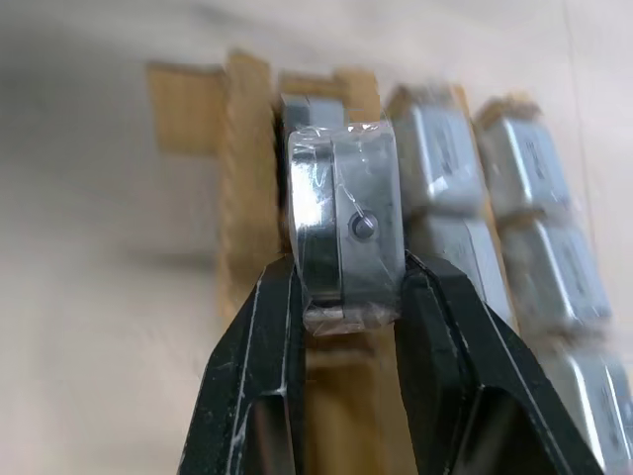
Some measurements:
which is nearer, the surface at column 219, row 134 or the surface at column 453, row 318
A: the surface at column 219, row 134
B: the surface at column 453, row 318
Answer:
B
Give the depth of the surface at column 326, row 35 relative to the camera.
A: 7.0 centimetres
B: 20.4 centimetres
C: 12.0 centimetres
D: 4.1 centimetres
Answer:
B
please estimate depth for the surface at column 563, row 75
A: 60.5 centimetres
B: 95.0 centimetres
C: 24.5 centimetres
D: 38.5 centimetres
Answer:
C
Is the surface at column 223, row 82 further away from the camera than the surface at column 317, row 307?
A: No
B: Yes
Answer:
B
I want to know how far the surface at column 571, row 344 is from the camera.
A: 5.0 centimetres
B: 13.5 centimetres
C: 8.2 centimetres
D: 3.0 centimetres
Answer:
B
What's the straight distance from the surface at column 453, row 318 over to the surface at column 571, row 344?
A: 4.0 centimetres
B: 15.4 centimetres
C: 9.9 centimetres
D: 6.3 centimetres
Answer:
C
